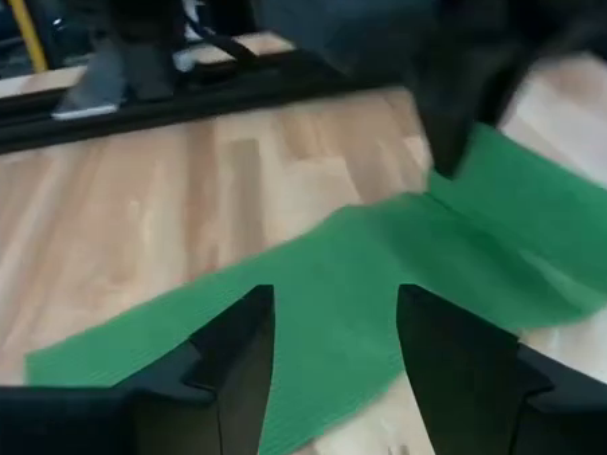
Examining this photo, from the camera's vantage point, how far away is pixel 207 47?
1.381 ft

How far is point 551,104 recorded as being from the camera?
1.098ft

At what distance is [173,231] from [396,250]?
0.13 meters

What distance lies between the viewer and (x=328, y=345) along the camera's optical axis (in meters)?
0.19

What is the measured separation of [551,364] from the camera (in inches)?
2.60

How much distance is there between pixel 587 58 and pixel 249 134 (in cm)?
30.4

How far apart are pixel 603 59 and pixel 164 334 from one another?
0.42 m

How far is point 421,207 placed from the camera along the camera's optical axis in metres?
0.26

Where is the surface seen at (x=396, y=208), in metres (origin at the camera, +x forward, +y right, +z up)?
(0.257, 0.054, 0.011)

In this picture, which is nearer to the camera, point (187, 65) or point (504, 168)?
point (504, 168)

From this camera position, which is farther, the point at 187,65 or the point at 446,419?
the point at 187,65

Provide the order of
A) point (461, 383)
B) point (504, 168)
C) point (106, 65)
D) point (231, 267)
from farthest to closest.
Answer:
point (106, 65) > point (231, 267) > point (504, 168) > point (461, 383)

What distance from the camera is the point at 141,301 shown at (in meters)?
0.22

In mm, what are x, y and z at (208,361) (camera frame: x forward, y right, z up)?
(66, -15, -21)

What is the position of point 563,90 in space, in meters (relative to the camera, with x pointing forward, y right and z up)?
(0.349, 0.204, 0.108)

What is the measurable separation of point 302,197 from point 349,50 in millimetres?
156

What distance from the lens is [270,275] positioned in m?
0.23

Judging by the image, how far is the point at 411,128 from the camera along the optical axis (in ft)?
1.07

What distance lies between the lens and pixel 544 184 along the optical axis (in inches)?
7.32

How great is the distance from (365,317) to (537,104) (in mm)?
242

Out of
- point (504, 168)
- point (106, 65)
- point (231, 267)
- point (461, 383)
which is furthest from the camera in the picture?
point (106, 65)

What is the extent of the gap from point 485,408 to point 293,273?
165 mm

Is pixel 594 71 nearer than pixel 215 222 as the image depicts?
No
